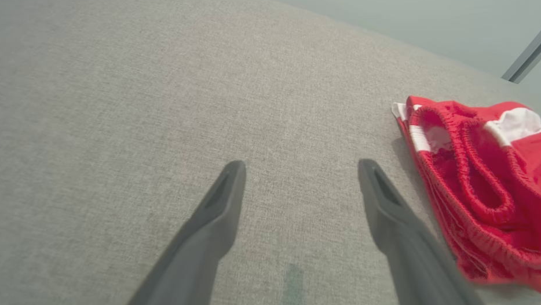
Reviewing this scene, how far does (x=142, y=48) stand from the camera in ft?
0.787

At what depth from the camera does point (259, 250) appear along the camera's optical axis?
0.158 metres

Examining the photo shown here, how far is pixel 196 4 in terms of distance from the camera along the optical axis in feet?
1.042

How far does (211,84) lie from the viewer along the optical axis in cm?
22.6

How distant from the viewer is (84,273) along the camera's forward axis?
0.140 m

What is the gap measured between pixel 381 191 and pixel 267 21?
296mm

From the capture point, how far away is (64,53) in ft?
0.723

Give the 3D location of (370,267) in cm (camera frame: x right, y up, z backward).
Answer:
(5.7, -6.6, -16.3)

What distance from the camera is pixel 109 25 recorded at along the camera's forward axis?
25.4 cm

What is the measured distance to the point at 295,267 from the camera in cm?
15.7

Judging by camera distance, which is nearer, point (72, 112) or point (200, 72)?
point (72, 112)

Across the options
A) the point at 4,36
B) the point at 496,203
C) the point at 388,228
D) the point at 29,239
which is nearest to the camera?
the point at 388,228

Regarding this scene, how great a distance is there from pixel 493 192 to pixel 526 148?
0.056 m

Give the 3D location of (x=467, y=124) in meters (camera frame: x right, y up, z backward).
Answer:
(0.137, 0.019, -0.184)

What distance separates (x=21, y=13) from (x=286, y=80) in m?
0.228

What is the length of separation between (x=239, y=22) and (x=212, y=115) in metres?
0.154

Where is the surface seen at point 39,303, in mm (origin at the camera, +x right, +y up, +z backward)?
(-96, -63, -131)

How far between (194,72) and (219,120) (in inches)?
2.21

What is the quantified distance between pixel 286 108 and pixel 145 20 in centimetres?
16.4

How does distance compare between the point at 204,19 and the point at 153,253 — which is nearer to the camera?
the point at 153,253

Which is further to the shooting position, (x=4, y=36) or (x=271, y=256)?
(x=4, y=36)

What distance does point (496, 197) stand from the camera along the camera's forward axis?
6.53 inches

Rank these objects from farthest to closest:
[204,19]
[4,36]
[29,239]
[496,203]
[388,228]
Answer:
[204,19], [4,36], [496,203], [29,239], [388,228]
